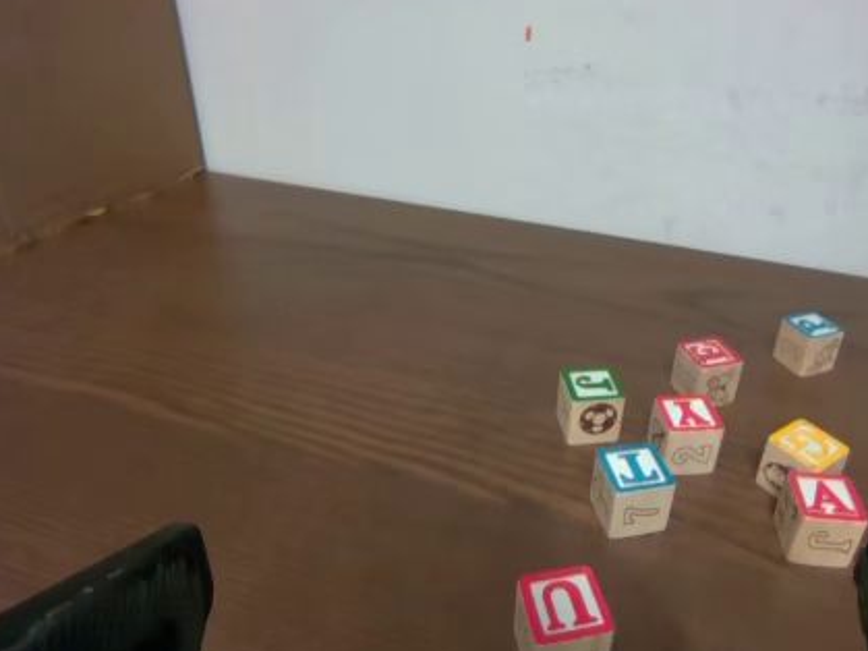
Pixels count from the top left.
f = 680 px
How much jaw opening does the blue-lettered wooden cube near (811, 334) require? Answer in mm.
37mm.

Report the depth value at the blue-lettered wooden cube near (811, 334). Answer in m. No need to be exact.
0.43m.

